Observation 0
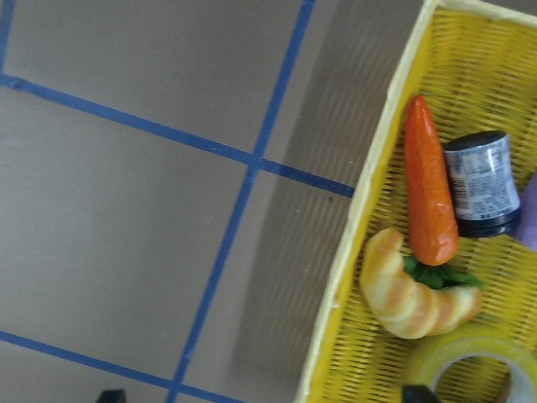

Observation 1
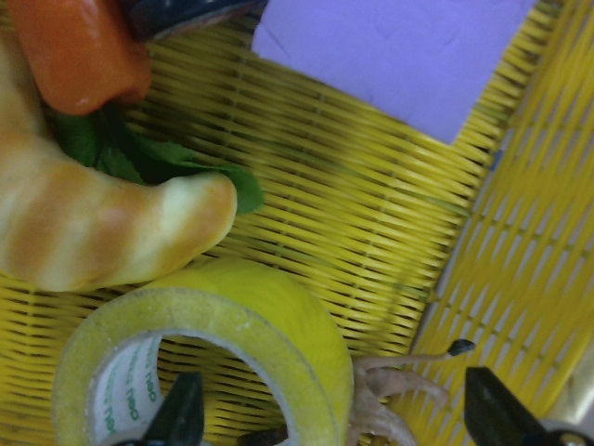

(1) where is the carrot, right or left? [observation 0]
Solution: Right
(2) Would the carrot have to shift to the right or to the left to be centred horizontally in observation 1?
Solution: Right
